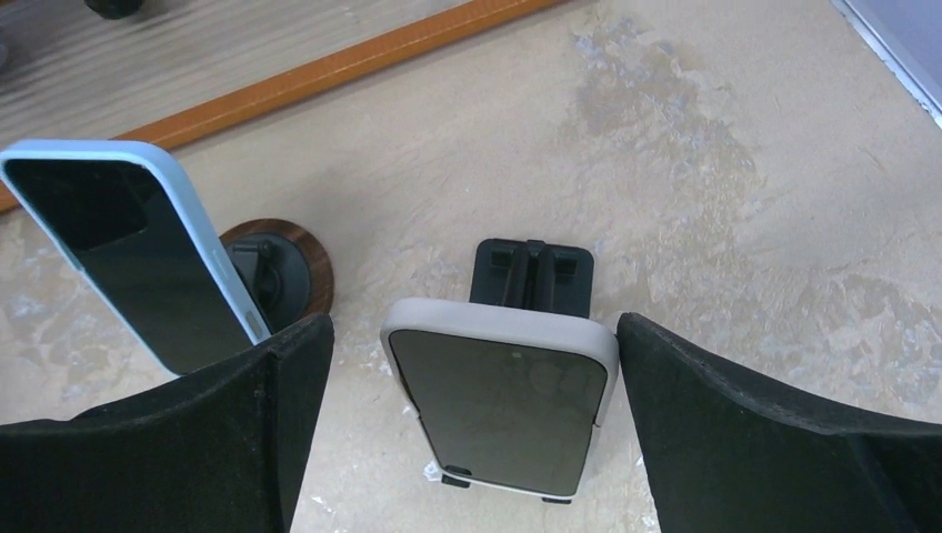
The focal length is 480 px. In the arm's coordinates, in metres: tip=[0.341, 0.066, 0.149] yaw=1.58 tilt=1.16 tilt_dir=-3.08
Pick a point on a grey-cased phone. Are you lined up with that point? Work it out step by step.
Grey-cased phone: at (502, 409)
Where the gripper would land if it went straight down: (474, 323)
Offset right in the picture ≈ 0.007 m
Offset up in the picture ≈ -0.026 m
Picture right, in the arm's axes = (cos(yaw), sin(yaw)) = (cos(1.58), sin(1.58)) = (-0.009, 1.000)
Picture up, in the arm's axes = (-sin(yaw), cos(yaw)) = (-1.000, -0.009)
Move = offset right × picture right + offset up × picture up = 0.007 × (-0.009, 1.000) + (-0.026) × (-1.000, -0.009) = (0.026, 0.007) m
New position = tip + move = (0.341, 0.066) + (0.026, 0.007) = (0.367, 0.073) m
Length of the move = √(0.026² + 0.007²) = 0.027 m
Lined up (within 0.02 m)? 0.027 ≥ 0.02, so no
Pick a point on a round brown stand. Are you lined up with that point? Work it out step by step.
Round brown stand: at (298, 258)
Where the gripper would land if it went straight down: (474, 323)
Offset right in the picture ≈ -0.127 m
Offset up in the picture ≈ 0.062 m
Picture right, in the arm's axes = (cos(yaw), sin(yaw)) = (cos(1.58), sin(1.58)) = (-0.009, 1.000)
Picture up, in the arm's axes = (-sin(yaw), cos(yaw)) = (-1.000, -0.009)
Move = offset right × picture right + offset up × picture up = -0.127 × (-0.009, 1.000) + 0.062 × (-1.000, -0.009) = (-0.061, -0.128) m
New position = tip + move = (0.341, 0.066) + (-0.061, -0.128) = (0.280, -0.062) m
Length of the move = √((-0.061)² + (-0.128)²) = 0.142 m
Lined up (within 0.02 m)? 0.142 ≥ 0.02, so no
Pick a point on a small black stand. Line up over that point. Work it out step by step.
Small black stand: at (531, 272)
Where the gripper would land if it went straight down: (474, 323)
Offset right in the picture ≈ 0.016 m
Offset up in the picture ≈ 0.044 m
Picture right, in the arm's axes = (cos(yaw), sin(yaw)) = (cos(1.58), sin(1.58)) = (-0.009, 1.000)
Picture up, in the arm's axes = (-sin(yaw), cos(yaw)) = (-1.000, -0.009)
Move = offset right × picture right + offset up × picture up = 0.016 × (-0.009, 1.000) + 0.044 × (-1.000, -0.009) = (-0.044, 0.016) m
New position = tip + move = (0.341, 0.066) + (-0.044, 0.016) = (0.297, 0.082) m
Length of the move = √((-0.044)² + 0.016²) = 0.047 m
Lined up to begin with (within 0.02 m)? 0.047 ≥ 0.02, so no
